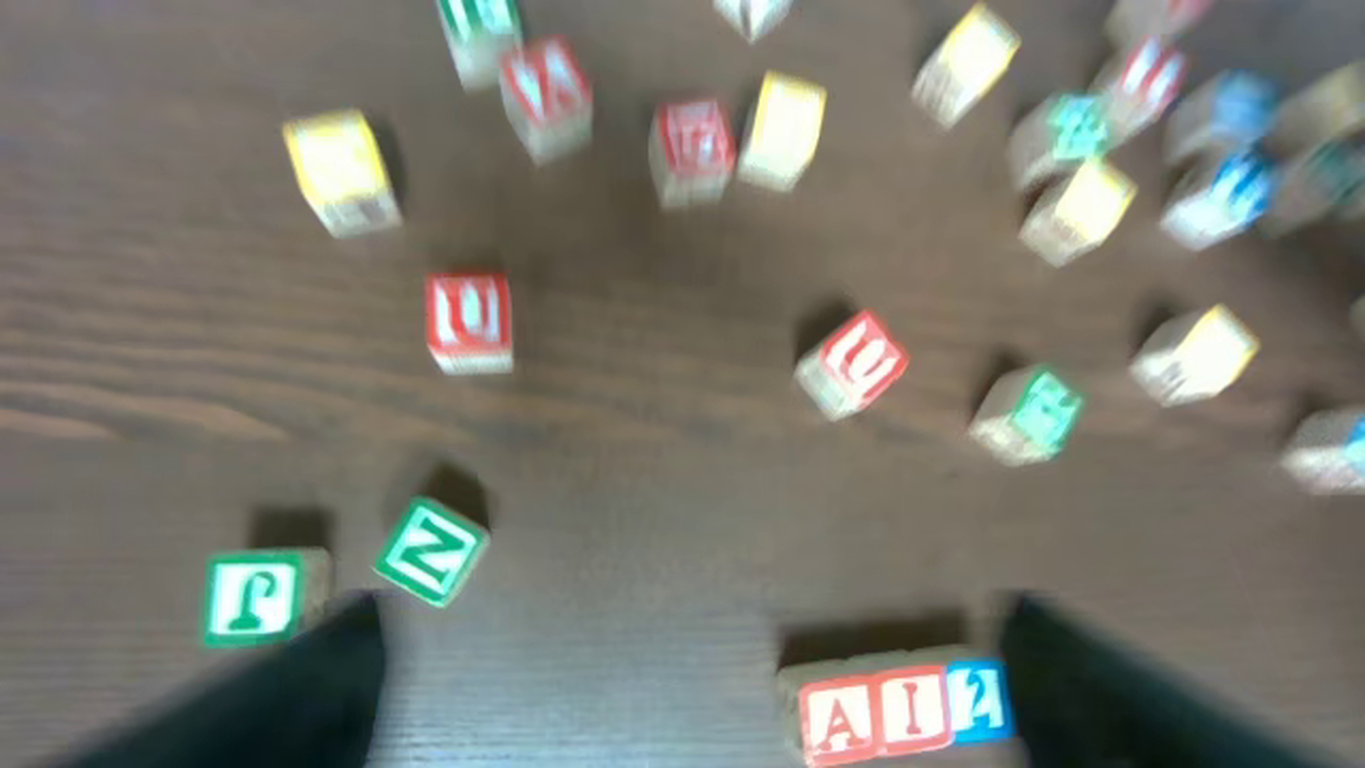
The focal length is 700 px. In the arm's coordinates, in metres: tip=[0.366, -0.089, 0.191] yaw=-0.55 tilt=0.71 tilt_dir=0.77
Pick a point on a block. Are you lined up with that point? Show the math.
Block: at (329, 139)
Spot straight below the gripper: (580, 573)
Gap right in the picture ≈ -0.107 m
Gap up in the picture ≈ 0.163 m
Picture right, in the arm's axes = (cos(yaw), sin(yaw)) = (cos(-0.55), sin(-0.55)) = (0.853, -0.523)
Picture up, in the arm's axes = (-sin(yaw), cos(yaw)) = (0.523, 0.853)
Move = gap right · picture right + gap up · picture up = -0.107 · (0.853, -0.523) + 0.163 · (0.523, 0.853) = (-0.006, 0.195) m
Goal = tip + move = (0.366, -0.089) + (-0.006, 0.195) = (0.360, 0.106) m
Distance to move = √((-0.006)² + 0.195²) = 0.195 m
Lined up (within 0.02 m)? 0.195 ≥ 0.02, so no
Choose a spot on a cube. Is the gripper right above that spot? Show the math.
Cube: at (466, 297)
Spot straight below the gripper: (580, 573)
Gap right in the picture ≈ -0.051 m
Gap up in the picture ≈ 0.104 m
Picture right, in the arm's axes = (cos(yaw), sin(yaw)) = (cos(-0.55), sin(-0.55)) = (0.853, -0.523)
Picture up, in the arm's axes = (-sin(yaw), cos(yaw)) = (0.523, 0.853)
Move = gap right · picture right + gap up · picture up = -0.051 · (0.853, -0.523) + 0.104 · (0.523, 0.853) = (0.011, 0.115) m
Goal = tip + move = (0.366, -0.089) + (0.011, 0.115) = (0.377, 0.026) m
Distance to move = √(0.011² + 0.115²) = 0.116 m
Lined up (within 0.02 m)? 0.116 ≥ 0.02, so no
